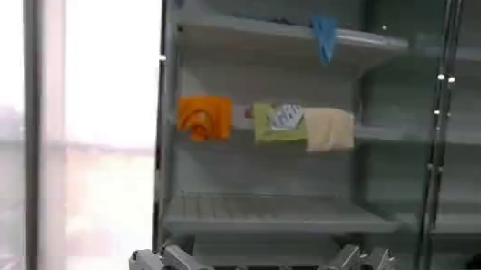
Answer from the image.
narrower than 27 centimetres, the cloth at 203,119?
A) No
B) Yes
B)
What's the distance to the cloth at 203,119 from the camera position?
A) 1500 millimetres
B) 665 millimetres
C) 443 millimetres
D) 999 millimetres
D)
